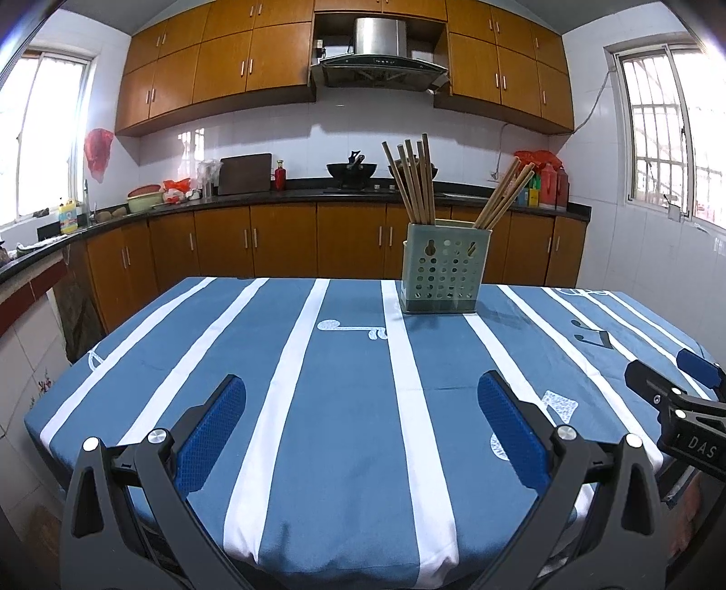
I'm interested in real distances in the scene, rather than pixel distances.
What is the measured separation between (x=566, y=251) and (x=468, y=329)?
181.6cm

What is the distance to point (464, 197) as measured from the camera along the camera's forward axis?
1.781 m

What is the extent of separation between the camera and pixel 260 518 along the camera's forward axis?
0.442ft

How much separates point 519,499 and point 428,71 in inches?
75.62

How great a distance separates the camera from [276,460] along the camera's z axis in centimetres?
18.5

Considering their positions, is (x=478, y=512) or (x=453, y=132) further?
(x=453, y=132)

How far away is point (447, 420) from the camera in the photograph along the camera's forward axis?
0.757 feet

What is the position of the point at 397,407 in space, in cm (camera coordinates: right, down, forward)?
(3.4, 10.7, 25.0)

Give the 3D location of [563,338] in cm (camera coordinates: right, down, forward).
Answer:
(32.0, 7.0, 35.8)

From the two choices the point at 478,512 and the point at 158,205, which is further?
the point at 158,205

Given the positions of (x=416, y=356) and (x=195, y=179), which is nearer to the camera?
(x=416, y=356)

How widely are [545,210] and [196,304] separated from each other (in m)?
1.944

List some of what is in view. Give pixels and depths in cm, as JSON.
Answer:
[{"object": "tabletop", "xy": [345, 409], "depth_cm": 24.7}, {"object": "pale green plastic utensil holder", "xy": [443, 269], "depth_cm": 41.5}, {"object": "black wok", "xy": [352, 170], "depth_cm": 152.8}, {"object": "steel range hood", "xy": [379, 59], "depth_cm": 122.2}]

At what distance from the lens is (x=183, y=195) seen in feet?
5.670

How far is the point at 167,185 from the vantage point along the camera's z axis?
5.469 feet

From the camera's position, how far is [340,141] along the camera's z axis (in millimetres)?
1803

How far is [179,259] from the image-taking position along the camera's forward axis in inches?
58.57

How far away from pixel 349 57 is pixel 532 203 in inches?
65.32
